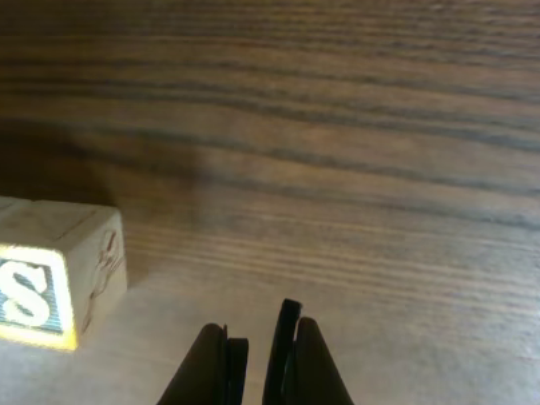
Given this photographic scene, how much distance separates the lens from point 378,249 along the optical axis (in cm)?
12.3

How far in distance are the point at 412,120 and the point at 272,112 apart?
0.114 ft

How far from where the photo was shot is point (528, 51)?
0.328 ft

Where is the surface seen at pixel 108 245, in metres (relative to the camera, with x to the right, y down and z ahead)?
(-0.048, 0.013, 0.125)

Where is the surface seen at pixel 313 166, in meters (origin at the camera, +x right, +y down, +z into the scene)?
(0.011, -0.010, 0.117)

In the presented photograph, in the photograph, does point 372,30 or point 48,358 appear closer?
point 372,30

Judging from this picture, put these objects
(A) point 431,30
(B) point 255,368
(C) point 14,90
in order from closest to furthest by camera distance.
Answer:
(A) point 431,30, (C) point 14,90, (B) point 255,368

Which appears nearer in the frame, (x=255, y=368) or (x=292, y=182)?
(x=292, y=182)

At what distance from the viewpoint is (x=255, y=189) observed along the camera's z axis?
0.122 metres

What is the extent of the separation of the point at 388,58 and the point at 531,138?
38mm

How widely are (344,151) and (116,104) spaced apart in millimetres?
64

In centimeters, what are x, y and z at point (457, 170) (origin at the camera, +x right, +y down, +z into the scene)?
(4.6, -0.8, 11.2)

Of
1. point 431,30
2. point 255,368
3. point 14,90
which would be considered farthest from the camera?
point 255,368

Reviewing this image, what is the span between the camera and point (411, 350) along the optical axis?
133 mm

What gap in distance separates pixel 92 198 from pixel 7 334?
0.045 m

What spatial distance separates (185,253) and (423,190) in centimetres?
7.0

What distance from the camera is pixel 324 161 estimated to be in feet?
0.380

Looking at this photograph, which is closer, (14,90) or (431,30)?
(431,30)

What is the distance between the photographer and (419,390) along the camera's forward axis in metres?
0.137

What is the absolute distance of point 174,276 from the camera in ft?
0.449

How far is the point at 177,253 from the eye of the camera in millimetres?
134

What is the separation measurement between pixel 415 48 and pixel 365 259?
0.056 metres

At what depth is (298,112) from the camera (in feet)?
0.369
